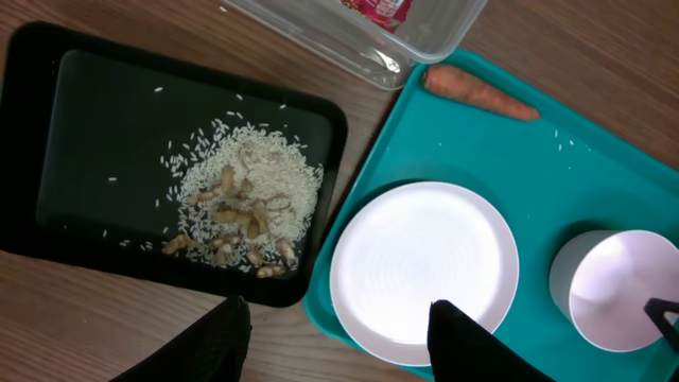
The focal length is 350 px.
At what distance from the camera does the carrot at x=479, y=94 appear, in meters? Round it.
0.31 metres
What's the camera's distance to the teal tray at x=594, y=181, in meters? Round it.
0.35 metres
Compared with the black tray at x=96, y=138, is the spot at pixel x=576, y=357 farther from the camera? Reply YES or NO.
YES
